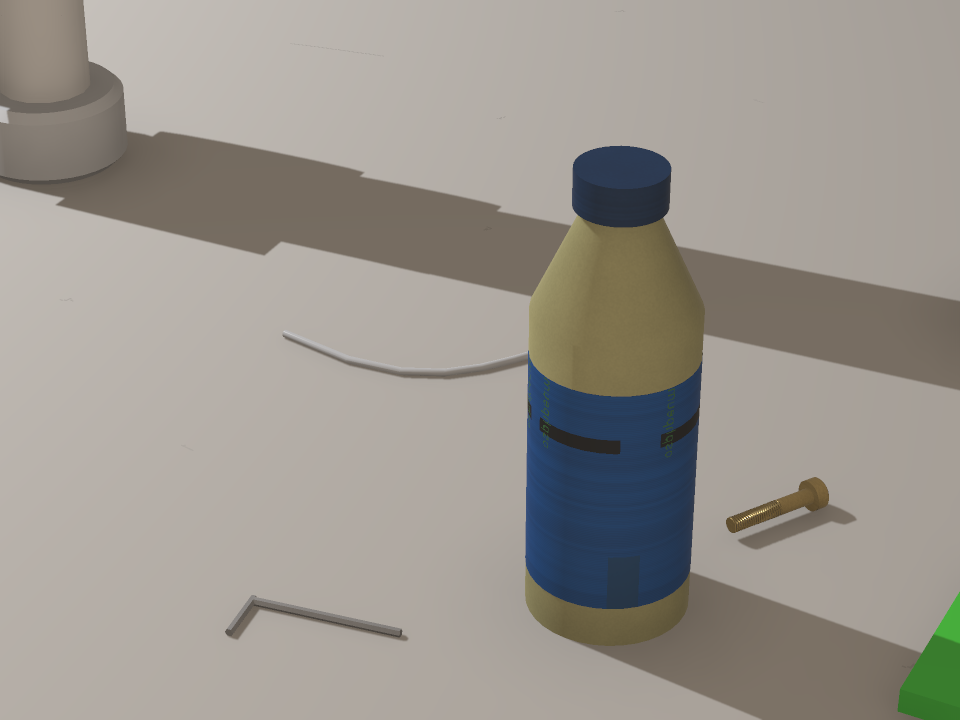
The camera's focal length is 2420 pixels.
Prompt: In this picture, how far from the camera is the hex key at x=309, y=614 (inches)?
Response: 31.7 in

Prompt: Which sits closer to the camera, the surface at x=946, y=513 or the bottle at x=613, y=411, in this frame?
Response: The bottle at x=613, y=411

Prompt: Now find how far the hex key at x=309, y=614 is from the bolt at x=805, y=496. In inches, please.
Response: 7.2 in

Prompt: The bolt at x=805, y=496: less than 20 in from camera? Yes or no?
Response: No

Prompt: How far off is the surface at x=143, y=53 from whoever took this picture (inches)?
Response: 47.7 in

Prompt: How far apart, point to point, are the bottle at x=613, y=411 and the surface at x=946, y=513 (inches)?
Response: 6.8 in

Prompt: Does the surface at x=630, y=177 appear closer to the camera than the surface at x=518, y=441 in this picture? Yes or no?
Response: Yes

